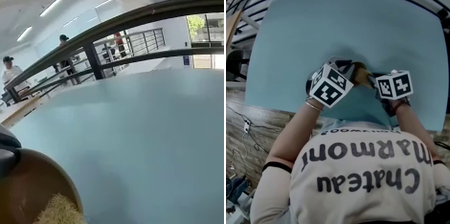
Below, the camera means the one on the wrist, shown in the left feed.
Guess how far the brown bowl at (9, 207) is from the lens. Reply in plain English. The depth is 4.0 inches.
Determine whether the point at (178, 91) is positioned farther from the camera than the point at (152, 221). Yes.
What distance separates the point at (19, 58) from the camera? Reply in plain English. 207.0 inches from the camera.
